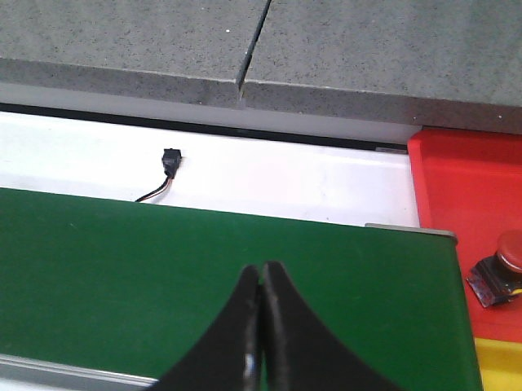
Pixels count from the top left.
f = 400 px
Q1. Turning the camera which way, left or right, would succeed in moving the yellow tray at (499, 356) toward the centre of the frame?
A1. right

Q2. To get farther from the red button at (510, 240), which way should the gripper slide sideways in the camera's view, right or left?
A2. left

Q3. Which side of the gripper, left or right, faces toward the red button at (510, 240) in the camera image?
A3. right

